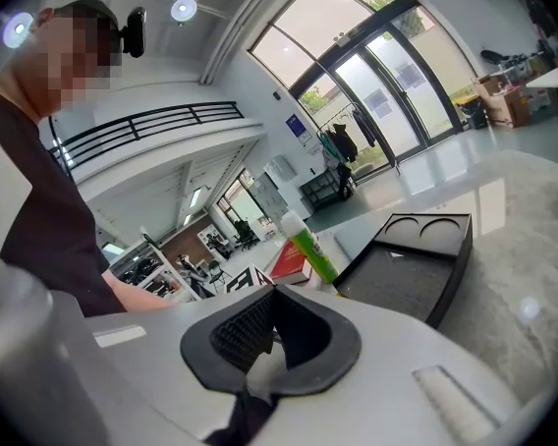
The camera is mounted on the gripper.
- Along the viewing direction, how far away is the spot at (284, 257)? Report lengths in meters.
- 0.65m
- the depth at the spot at (153, 120)? Report lengths in meters.
- 1.86m
- closer one? the spot at (252, 169) / the spot at (337, 78)
- the spot at (337, 78)
- How far into the scene is the spot at (218, 133), counting from the camera? Report lengths in meters.
- 2.47m
- Could you figure out which of the spot at (195, 253) and the spot at (400, 155) is farther away?
- the spot at (195, 253)
